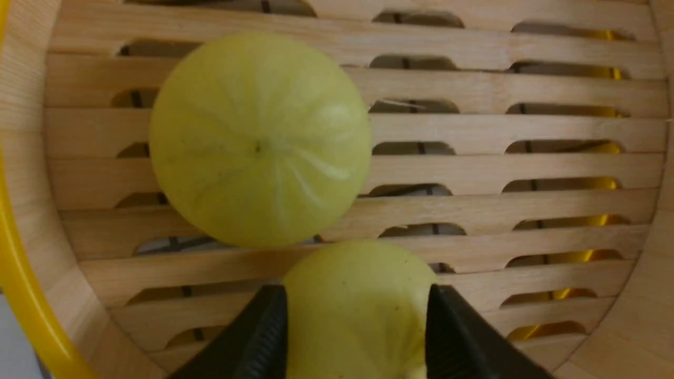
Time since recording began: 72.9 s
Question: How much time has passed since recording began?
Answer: 72.9 s have passed since recording began.

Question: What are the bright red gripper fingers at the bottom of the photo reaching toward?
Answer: The gripper fingers are black, not red, and they are at the lower of the two rounded yellow items.

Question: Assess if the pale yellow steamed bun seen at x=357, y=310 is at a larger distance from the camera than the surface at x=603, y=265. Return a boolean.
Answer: false

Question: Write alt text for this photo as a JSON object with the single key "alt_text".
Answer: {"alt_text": "Two yellowish bun-like items in a slatted wooden basket, with a black gripper at the lower one"}

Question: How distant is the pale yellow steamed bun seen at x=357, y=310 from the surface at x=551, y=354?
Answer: approx 0.10 m

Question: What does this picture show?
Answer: Two rounded, yellowish bun-like items sit in a slatted wooden basket, with dark gripper fingers around the lower one.

